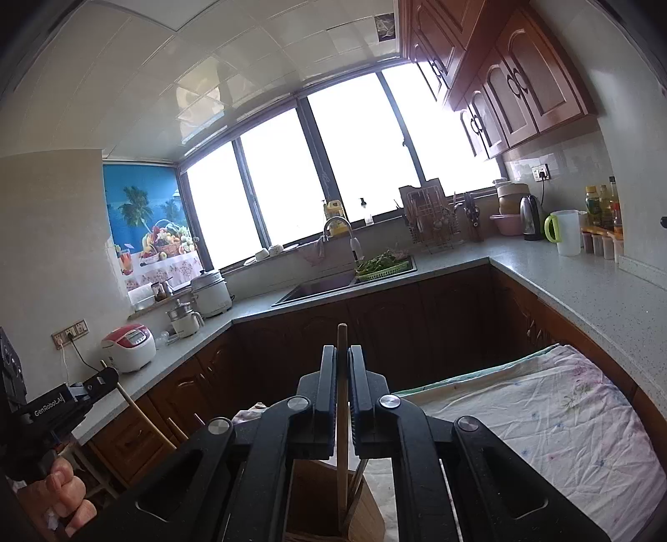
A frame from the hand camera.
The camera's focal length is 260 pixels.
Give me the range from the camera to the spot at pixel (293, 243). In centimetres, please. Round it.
approx. 199 centimetres
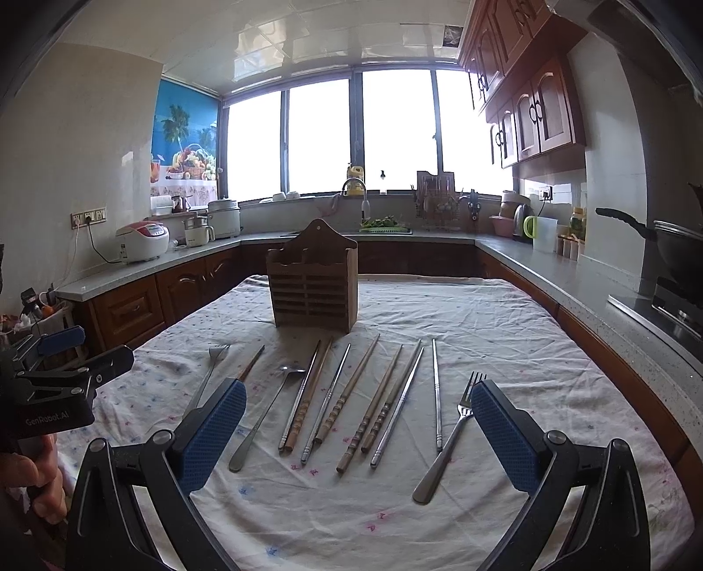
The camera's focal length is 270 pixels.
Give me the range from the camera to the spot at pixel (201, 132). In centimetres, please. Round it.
approx. 180 centimetres
